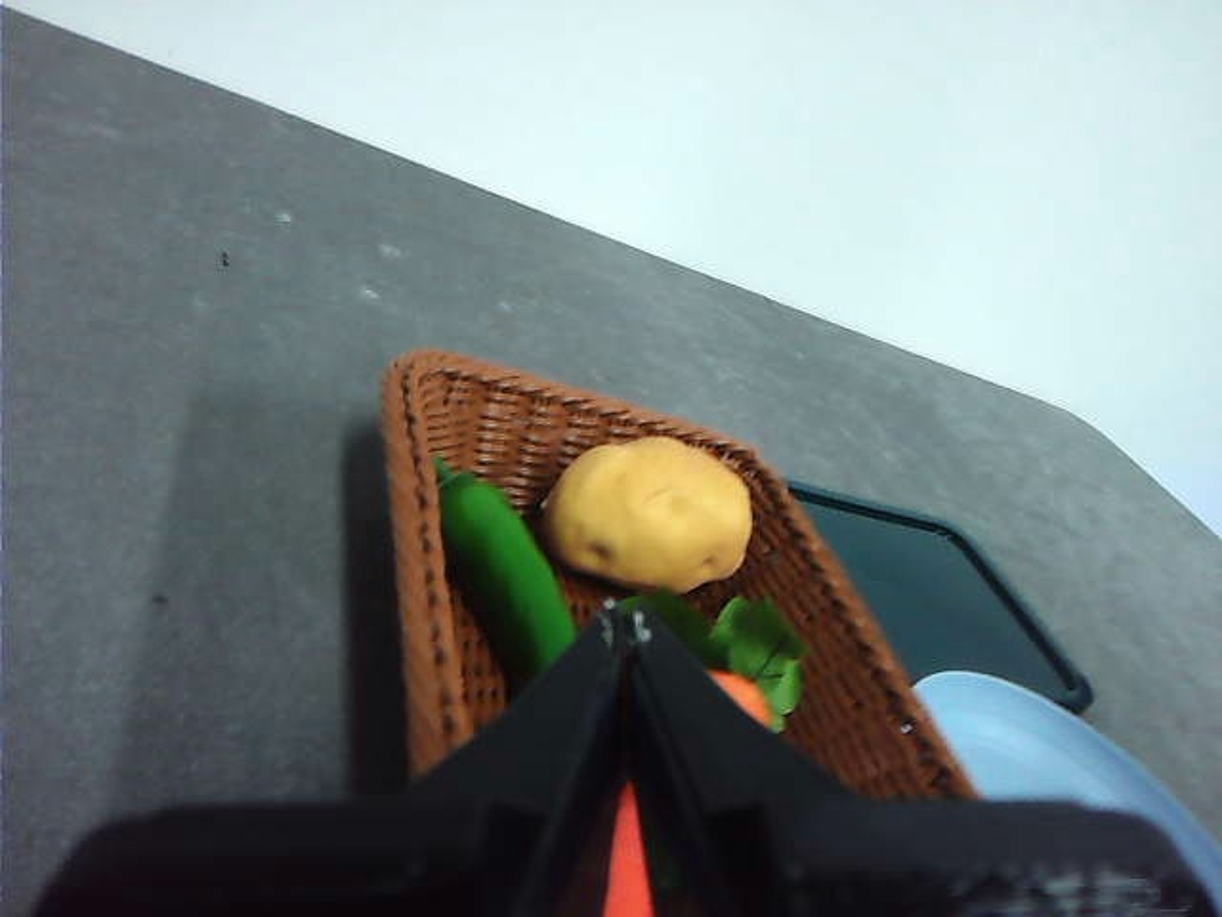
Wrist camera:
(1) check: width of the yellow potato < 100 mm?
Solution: Yep.
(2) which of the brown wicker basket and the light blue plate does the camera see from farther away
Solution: That would be the light blue plate.
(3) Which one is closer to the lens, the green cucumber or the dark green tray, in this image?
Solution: It looks like the green cucumber is nearer.
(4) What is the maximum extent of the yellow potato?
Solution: I'd guess 87 mm.
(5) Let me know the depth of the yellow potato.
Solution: 334 mm, roughly.
